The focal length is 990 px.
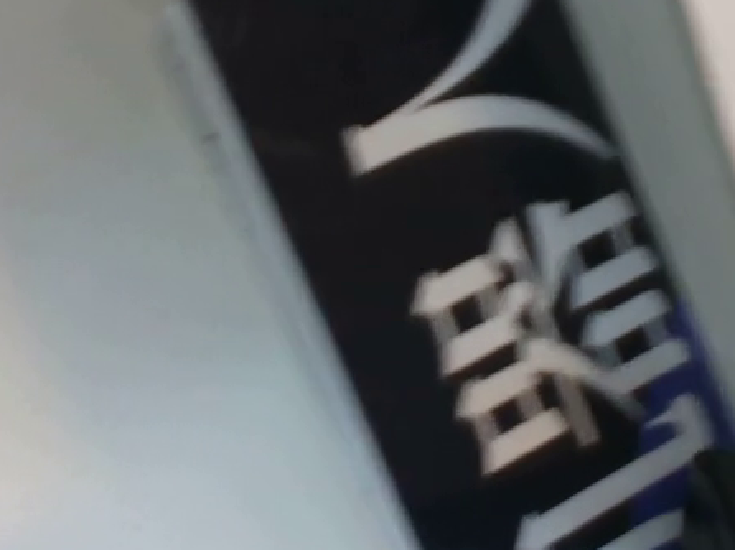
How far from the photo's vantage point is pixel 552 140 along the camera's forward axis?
0.358 feet

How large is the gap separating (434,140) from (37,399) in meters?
0.066

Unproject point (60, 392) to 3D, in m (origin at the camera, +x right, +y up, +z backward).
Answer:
(-0.041, -0.016, -0.135)

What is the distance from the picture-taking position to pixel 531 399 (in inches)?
4.42

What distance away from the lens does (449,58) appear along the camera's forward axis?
4.14 inches

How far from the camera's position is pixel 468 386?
110 millimetres

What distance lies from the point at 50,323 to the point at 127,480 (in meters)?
0.024

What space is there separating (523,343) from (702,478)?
0.080 ft

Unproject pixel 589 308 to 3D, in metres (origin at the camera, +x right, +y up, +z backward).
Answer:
(0.025, -0.004, -0.112)

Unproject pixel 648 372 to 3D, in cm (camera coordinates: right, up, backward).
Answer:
(3.2, -1.1, -11.5)

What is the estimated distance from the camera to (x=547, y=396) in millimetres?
113

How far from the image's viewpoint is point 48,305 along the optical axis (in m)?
0.133

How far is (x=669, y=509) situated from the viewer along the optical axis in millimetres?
118

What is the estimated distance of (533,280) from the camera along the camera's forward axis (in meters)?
0.110

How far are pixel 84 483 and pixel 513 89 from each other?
0.078m

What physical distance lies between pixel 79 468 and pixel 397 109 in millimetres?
68

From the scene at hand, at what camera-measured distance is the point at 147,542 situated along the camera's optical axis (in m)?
0.139
